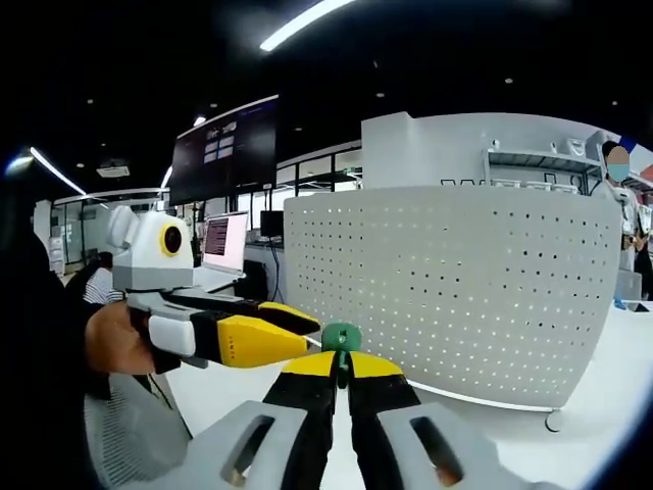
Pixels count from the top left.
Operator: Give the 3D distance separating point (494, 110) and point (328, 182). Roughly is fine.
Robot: 339 centimeters
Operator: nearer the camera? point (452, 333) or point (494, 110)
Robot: point (452, 333)
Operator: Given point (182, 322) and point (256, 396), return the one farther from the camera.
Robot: point (256, 396)
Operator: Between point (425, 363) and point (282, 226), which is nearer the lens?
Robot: point (425, 363)
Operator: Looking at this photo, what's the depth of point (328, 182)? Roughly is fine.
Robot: 432 centimeters
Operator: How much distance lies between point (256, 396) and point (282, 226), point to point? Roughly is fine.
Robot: 267 centimeters
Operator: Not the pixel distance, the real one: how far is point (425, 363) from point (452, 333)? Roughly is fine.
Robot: 8 centimeters
